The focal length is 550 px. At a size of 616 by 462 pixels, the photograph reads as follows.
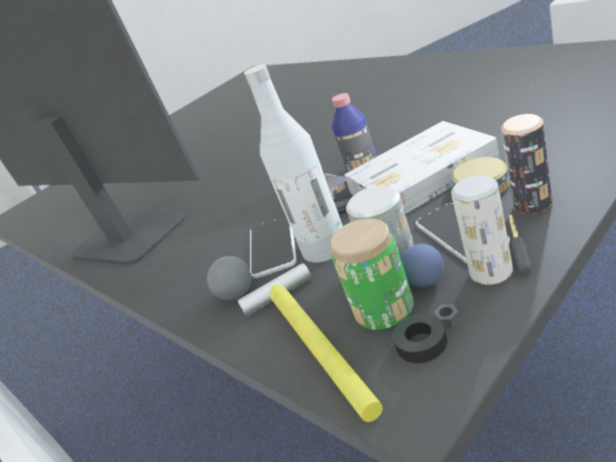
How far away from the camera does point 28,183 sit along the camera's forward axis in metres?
1.24

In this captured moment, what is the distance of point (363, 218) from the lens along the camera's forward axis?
712 millimetres

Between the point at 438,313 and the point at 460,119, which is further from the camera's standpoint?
the point at 460,119

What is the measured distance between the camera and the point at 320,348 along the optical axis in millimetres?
654

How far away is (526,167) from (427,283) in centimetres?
21.0

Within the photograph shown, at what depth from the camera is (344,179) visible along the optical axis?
0.99 meters

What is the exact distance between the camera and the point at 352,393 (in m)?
0.58

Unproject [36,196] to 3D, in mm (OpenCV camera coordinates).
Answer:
(-792, -99, 1625)

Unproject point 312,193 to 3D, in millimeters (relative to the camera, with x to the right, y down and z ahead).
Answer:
(7, -54, 793)

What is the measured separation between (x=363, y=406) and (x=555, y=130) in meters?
0.64

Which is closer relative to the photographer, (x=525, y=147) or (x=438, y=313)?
(x=438, y=313)

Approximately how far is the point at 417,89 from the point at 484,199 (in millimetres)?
786

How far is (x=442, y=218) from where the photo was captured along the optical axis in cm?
82.2

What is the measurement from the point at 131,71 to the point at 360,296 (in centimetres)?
50.2

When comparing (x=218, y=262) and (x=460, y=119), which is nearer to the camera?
(x=218, y=262)

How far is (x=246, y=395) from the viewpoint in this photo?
66.13 inches

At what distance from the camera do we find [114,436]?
5.670 feet
